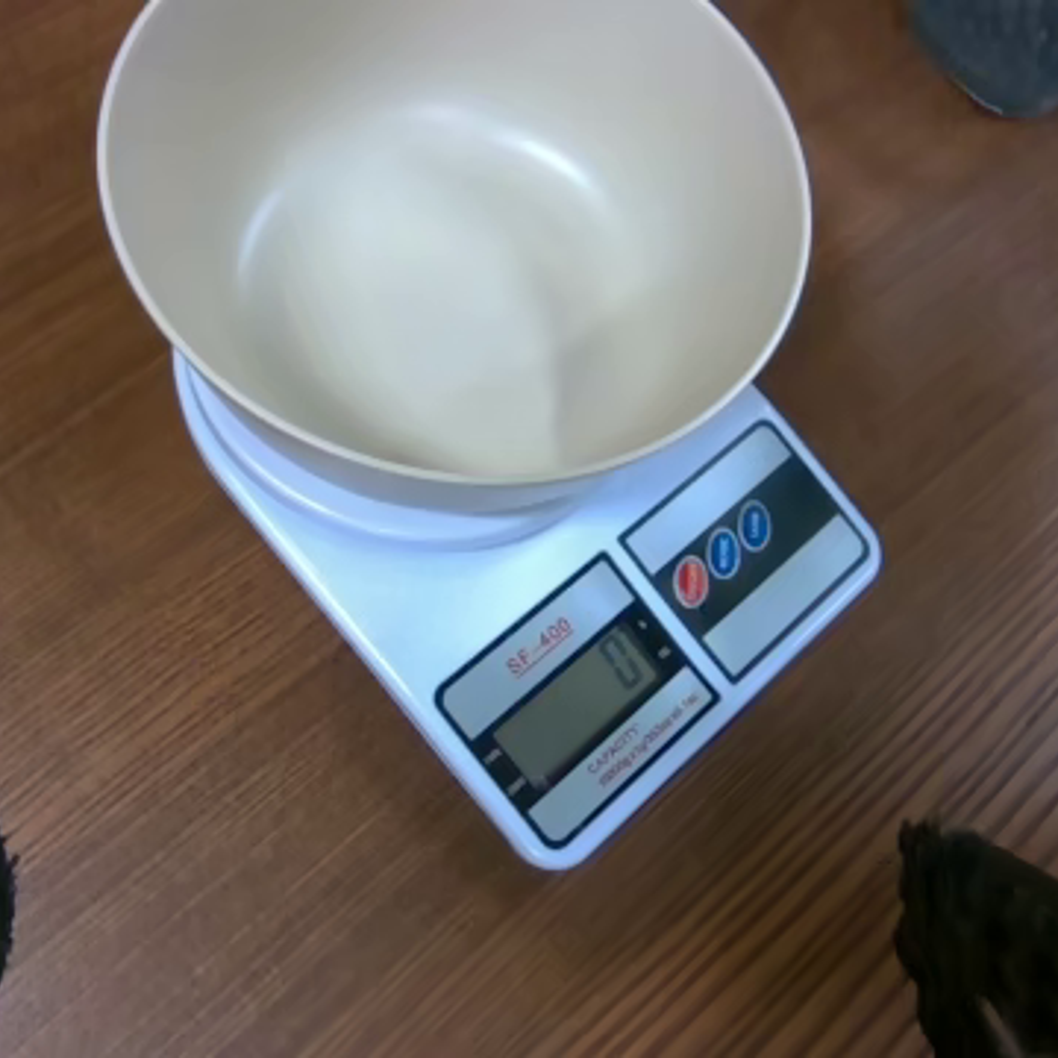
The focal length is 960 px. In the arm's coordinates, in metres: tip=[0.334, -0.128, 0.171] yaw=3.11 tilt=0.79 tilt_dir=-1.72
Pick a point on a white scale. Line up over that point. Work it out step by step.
White scale: pixel (574, 630)
Where the gripper would land: (395, 862)
Gap right in the picture: about 0.049 m
Gap up in the picture: about 0.065 m
Picture right, in the arm's axes = (cos(yaw), sin(yaw)) = (cos(3.11), sin(3.11)) = (-1.000, 0.032)
Picture up, in the arm's axes = (-sin(yaw), cos(yaw)) = (-0.032, -1.000)
Move = gap right * picture right + gap up * picture up = 0.049 * (-1.000, 0.032) + 0.065 * (-0.032, -1.000) = (-0.051, -0.063) m
Target = tip + move = (0.334, -0.128) + (-0.051, -0.063) = (0.283, -0.191) m
Distance to move = sqrt((-0.051)^2 + (-0.063)^2) = 0.081 m
Lined up to begin with (within 0.02 m)? 0.081 >= 0.02, so no
